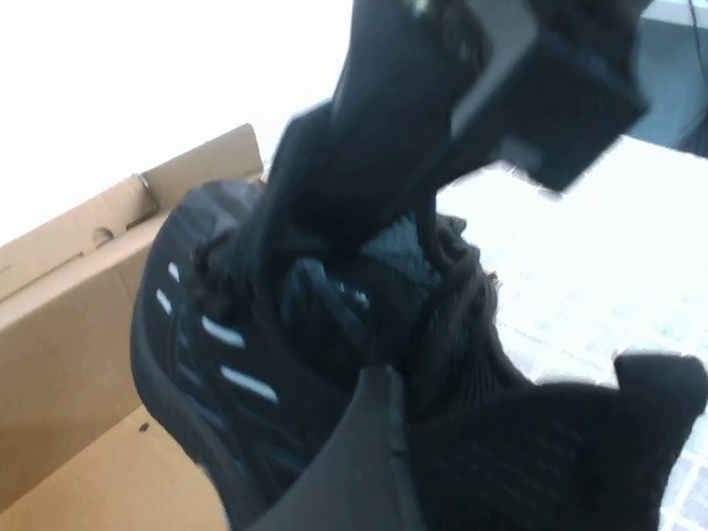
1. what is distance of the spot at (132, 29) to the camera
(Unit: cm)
Close to 60.3 centimetres.
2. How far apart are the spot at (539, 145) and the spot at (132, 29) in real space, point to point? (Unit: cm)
Close to 58.4 centimetres.
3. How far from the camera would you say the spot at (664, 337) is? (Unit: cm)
Estimated at 52.2 centimetres.
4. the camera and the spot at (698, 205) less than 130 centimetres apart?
yep
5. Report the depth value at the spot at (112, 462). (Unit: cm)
Around 44.5 centimetres.
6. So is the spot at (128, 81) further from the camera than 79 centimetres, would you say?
nope
